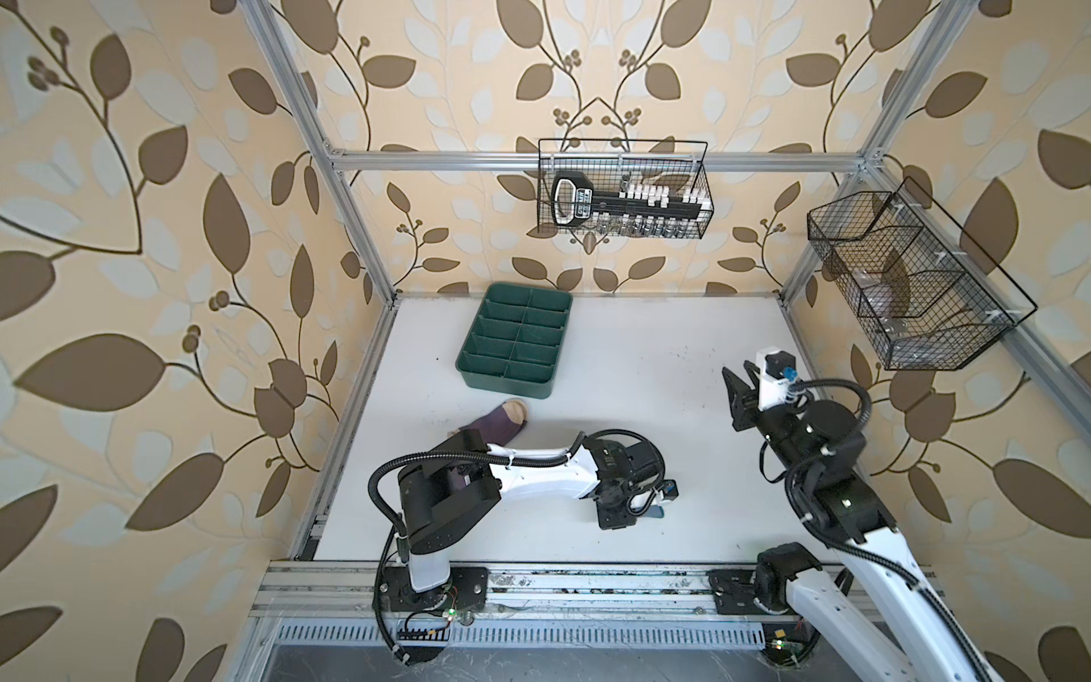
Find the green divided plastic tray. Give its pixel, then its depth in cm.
(513, 341), 103.8 cm
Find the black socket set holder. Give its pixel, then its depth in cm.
(634, 208), 84.7 cm
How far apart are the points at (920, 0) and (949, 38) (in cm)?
8.6
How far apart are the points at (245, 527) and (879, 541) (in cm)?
94.9
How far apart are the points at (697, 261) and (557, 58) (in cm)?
62.7
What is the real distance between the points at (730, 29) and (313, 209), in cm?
91.3
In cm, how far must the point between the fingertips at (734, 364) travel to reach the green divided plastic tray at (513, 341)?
52.8
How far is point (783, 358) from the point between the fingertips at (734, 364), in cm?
13.1
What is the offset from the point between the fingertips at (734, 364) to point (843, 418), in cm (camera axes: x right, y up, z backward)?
5.6, -5.4, 19.1
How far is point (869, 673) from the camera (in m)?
0.515
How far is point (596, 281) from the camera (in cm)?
123.5
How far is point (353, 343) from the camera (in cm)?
103.2
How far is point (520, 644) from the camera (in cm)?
70.7
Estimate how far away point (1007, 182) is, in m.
0.653
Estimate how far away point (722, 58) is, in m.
0.796
